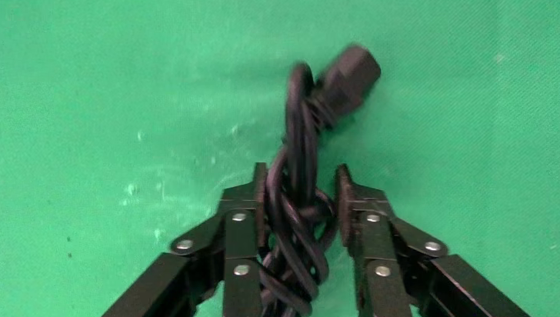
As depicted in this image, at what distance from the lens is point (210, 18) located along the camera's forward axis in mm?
182

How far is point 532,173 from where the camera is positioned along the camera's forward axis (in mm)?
176

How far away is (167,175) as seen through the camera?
0.188 m

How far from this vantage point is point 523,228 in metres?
0.177

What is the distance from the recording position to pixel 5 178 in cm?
19.4

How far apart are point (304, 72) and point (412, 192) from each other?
88 mm

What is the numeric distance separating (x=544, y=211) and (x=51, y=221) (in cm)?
27.6

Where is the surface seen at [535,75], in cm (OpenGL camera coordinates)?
(13.3, 4.3, -17.3)

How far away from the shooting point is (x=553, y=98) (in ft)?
0.568

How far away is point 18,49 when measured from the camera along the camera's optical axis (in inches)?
7.48

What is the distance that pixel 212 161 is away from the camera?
0.186m

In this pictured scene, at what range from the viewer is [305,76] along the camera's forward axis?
0.511 feet

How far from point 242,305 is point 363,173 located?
116 millimetres

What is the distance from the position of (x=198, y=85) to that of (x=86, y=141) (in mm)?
72

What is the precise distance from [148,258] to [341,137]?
12.9cm

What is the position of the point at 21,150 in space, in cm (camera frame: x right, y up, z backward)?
(-14.9, 0.5, -19.2)

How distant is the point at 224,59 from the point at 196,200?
0.258ft

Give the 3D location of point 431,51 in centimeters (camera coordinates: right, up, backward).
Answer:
(8.0, 5.6, -17.6)
